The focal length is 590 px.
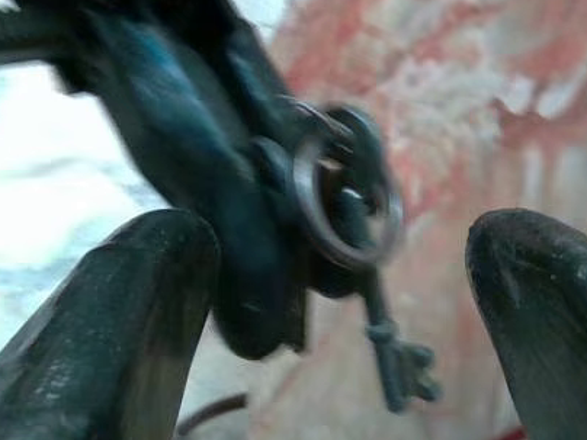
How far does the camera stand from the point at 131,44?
4.63 inches

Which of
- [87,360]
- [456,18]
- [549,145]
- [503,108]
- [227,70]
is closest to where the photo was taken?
[87,360]

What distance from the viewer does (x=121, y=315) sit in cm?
6.5

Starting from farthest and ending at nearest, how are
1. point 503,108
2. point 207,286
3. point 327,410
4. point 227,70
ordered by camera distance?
point 327,410 > point 503,108 > point 227,70 > point 207,286

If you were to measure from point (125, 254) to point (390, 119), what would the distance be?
435 mm

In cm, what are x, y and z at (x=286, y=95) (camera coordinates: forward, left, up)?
(12.0, 0.1, 2.6)

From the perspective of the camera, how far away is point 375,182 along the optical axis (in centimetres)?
11.1

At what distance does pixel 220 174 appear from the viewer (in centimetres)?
11.0

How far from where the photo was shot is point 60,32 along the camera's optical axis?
5.01 inches

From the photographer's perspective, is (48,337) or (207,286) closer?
(48,337)

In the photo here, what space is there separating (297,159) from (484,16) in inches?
12.88

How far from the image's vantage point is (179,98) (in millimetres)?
115

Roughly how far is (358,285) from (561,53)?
9.75 inches

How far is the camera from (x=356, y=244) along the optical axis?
0.109 meters

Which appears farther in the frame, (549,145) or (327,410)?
(327,410)

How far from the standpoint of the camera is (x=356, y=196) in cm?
11.1

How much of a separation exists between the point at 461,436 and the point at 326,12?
597mm

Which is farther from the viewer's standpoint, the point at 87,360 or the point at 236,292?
the point at 236,292

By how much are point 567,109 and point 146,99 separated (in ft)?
0.787

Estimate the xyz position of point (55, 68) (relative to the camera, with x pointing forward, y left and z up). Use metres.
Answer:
(0.136, 0.055, 0.035)

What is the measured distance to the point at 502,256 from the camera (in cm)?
8.7

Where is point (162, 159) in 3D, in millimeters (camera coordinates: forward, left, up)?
(116, 26, 12)

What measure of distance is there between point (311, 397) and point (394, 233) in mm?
441
